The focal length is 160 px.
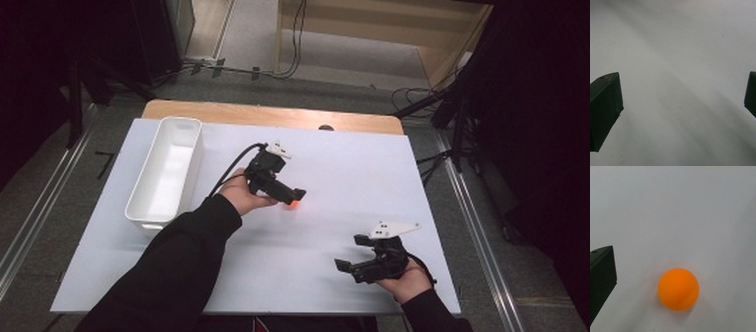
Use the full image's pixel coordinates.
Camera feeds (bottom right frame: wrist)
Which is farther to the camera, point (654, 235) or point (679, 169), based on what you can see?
point (679, 169)

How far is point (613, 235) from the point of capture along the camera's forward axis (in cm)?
19.0

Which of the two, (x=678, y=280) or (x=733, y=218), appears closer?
(x=678, y=280)

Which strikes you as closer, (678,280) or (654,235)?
(678,280)

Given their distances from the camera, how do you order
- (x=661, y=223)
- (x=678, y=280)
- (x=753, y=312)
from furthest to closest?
(x=661, y=223) > (x=753, y=312) > (x=678, y=280)

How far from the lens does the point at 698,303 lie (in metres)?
0.167

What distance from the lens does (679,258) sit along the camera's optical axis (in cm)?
18.8

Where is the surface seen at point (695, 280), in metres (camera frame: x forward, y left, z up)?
(0.147, -0.021, -0.029)

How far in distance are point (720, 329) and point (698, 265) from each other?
70mm

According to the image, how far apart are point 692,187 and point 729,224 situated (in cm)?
8.4

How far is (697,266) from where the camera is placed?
18.6 centimetres

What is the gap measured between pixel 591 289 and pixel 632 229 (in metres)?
0.136

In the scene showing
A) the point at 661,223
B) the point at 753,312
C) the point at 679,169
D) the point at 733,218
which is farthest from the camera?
the point at 679,169

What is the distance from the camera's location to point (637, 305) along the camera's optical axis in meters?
0.157

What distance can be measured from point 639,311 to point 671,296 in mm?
42

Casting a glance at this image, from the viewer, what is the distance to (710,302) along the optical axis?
6.67 inches

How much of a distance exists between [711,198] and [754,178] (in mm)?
107

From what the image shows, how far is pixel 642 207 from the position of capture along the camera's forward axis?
0.215 meters

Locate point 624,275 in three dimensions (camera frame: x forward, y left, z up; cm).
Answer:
(16.9, 5.3, -2.9)

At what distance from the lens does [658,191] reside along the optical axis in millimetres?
233

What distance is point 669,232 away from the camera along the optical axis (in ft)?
0.665

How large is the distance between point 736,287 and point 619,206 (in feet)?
0.592

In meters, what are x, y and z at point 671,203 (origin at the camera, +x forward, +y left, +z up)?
(0.225, 0.003, 0.065)
